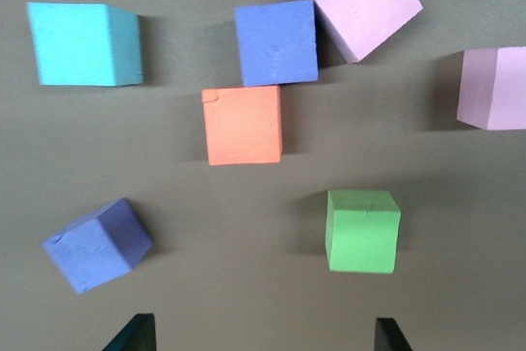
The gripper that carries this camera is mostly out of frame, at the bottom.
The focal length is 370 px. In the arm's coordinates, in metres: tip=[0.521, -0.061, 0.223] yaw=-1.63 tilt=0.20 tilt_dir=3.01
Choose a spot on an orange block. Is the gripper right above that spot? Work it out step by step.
Orange block: at (242, 116)
Where the gripper would land: (281, 192)
Gap right in the image ~ -0.028 m
Gap up in the image ~ 0.082 m
Image right, in the arm's axes = (cos(yaw), sin(yaw)) = (cos(-1.63), sin(-1.63)) = (-0.059, -0.998)
Image up, in the arm's axes = (-sin(yaw), cos(yaw)) = (0.998, -0.059)
Move = gap right * image right + gap up * image up = -0.028 * (-0.059, -0.998) + 0.082 * (0.998, -0.059) = (0.083, 0.023) m
New position = tip + move = (0.521, -0.061) + (0.083, 0.023) = (0.604, -0.038) m
Length of the move = sqrt(0.083**2 + 0.023**2) = 0.086 m
Lined up (within 0.02 m)? 0.086 >= 0.02, so no
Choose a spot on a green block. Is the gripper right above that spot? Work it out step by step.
Green block: at (361, 217)
Where the gripper would land: (281, 192)
Gap right in the image ~ 0.072 m
Gap up in the image ~ -0.007 m
Image right, in the arm's axes = (cos(yaw), sin(yaw)) = (cos(-1.63), sin(-1.63)) = (-0.059, -0.998)
Image up, in the arm's axes = (-sin(yaw), cos(yaw)) = (0.998, -0.059)
Move = gap right * image right + gap up * image up = 0.072 * (-0.059, -0.998) + (-0.007) * (0.998, -0.059) = (-0.011, -0.071) m
New position = tip + move = (0.521, -0.061) + (-0.011, -0.071) = (0.510, -0.132) m
Length of the move = sqrt((-0.011)**2 + (-0.071)**2) = 0.072 m
Lined up (within 0.02 m)? 0.072 >= 0.02, so no
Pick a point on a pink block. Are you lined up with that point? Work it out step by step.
Pink block: at (513, 89)
Where the gripper would land: (281, 192)
Gap right in the image ~ 0.187 m
Gap up in the image ~ 0.099 m
Image right, in the arm's axes = (cos(yaw), sin(yaw)) = (cos(-1.63), sin(-1.63)) = (-0.059, -0.998)
Image up, in the arm's axes = (-sin(yaw), cos(yaw)) = (0.998, -0.059)
Move = gap right * image right + gap up * image up = 0.187 * (-0.059, -0.998) + 0.099 * (0.998, -0.059) = (0.088, -0.192) m
New position = tip + move = (0.521, -0.061) + (0.088, -0.192) = (0.609, -0.253) m
Length of the move = sqrt(0.088**2 + (-0.192)**2) = 0.211 m
Lined up (within 0.02 m)? 0.211 >= 0.02, so no
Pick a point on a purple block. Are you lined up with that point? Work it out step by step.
Purple block: at (103, 244)
Where the gripper would land: (281, 192)
Gap right in the image ~ -0.163 m
Gap up in the image ~ -0.030 m
Image right, in the arm's axes = (cos(yaw), sin(yaw)) = (cos(-1.63), sin(-1.63)) = (-0.059, -0.998)
Image up, in the arm's axes = (-sin(yaw), cos(yaw)) = (0.998, -0.059)
Move = gap right * image right + gap up * image up = -0.163 * (-0.059, -0.998) + (-0.030) * (0.998, -0.059) = (-0.020, 0.164) m
New position = tip + move = (0.521, -0.061) + (-0.020, 0.164) = (0.501, 0.103) m
Length of the move = sqrt((-0.020)**2 + 0.164**2) = 0.165 m
Lined up (within 0.02 m)? 0.165 >= 0.02, so no
